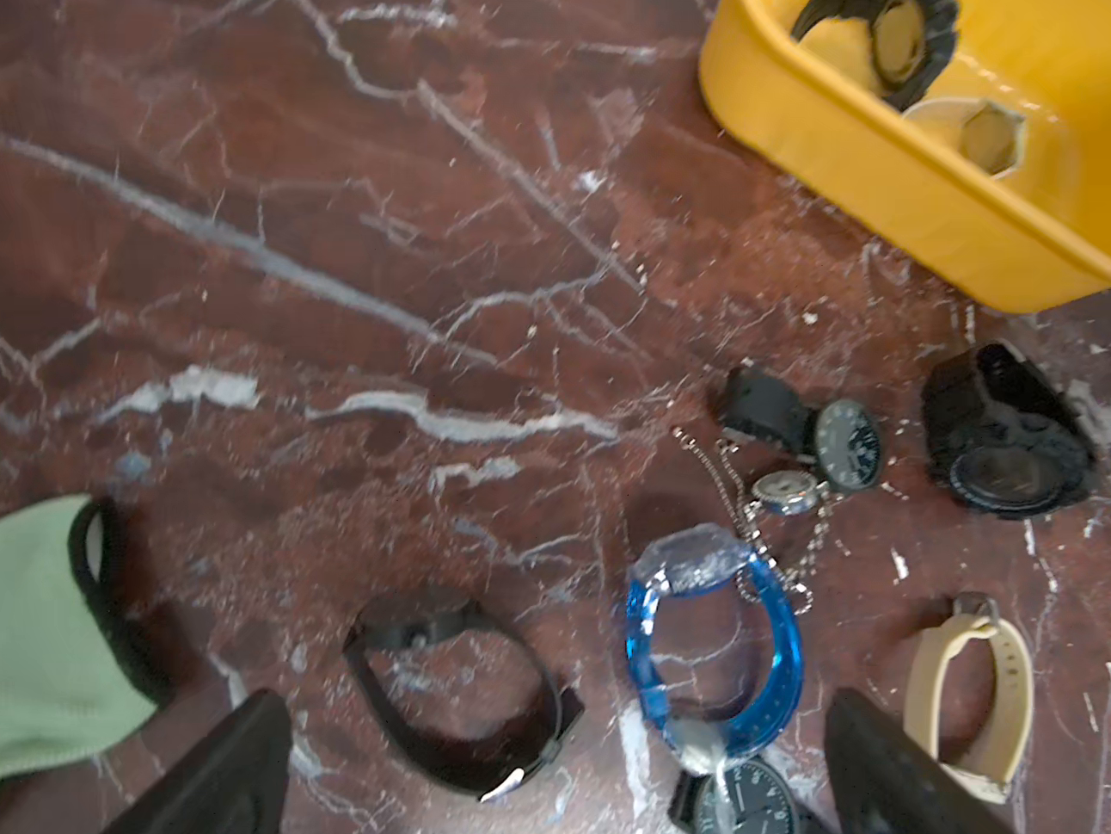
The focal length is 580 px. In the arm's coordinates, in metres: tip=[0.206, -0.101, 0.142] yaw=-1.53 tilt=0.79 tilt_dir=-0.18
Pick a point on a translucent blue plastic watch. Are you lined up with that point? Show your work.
Translucent blue plastic watch: pixel (694, 559)
Spot straight below the gripper: (487, 644)
Gap right in the image ≈ 0.069 m
Gap up in the image ≈ 0.028 m
Image right, in the arm's axes = (cos(yaw), sin(yaw)) = (cos(-1.53), sin(-1.53)) = (0.041, -0.999)
Image up, in the arm's axes = (-sin(yaw), cos(yaw)) = (0.999, 0.041)
Move = gap right * image right + gap up * image up = 0.069 * (0.041, -0.999) + 0.028 * (0.999, 0.041) = (0.031, -0.068) m
Goal = tip + move = (0.206, -0.101) + (0.031, -0.068) = (0.237, -0.169) m
Length of the move = sqrt(0.031^2 + (-0.068)^2) = 0.075 m
Lined up (within 0.02 m)? 0.075 >= 0.02, so no
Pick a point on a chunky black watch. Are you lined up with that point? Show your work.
Chunky black watch: pixel (1009, 447)
Spot straight below the gripper: (487, 644)
Gap right in the image ≈ 0.207 m
Gap up in the image ≈ 0.070 m
Image right, in the arm's axes = (cos(yaw), sin(yaw)) = (cos(-1.53), sin(-1.53)) = (0.041, -0.999)
Image up, in the arm's axes = (-sin(yaw), cos(yaw)) = (0.999, 0.041)
Move = gap right * image right + gap up * image up = 0.207 * (0.041, -0.999) + 0.070 * (0.999, 0.041) = (0.078, -0.204) m
Goal = tip + move = (0.206, -0.101) + (0.078, -0.204) = (0.284, -0.305) m
Length of the move = sqrt(0.078^2 + (-0.204)^2) = 0.218 m
Lined up (within 0.02 m)? 0.218 >= 0.02, so no
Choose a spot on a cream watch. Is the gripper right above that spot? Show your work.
Cream watch: pixel (1003, 749)
Spot straight below the gripper: (487, 644)
Gap right in the image ≈ 0.212 m
Gap up in the image ≈ -0.042 m
Image right, in the arm's axes = (cos(yaw), sin(yaw)) = (cos(-1.53), sin(-1.53)) = (0.041, -0.999)
Image up, in the arm's axes = (-sin(yaw), cos(yaw)) = (0.999, 0.041)
Move = gap right * image right + gap up * image up = 0.212 * (0.041, -0.999) + (-0.042) * (0.999, 0.041) = (-0.033, -0.214) m
Goal = tip + move = (0.206, -0.101) + (-0.033, -0.214) = (0.173, -0.315) m
Length of the move = sqrt((-0.033)^2 + (-0.214)^2) = 0.217 m
Lined up (within 0.02 m)? 0.217 >= 0.02, so no
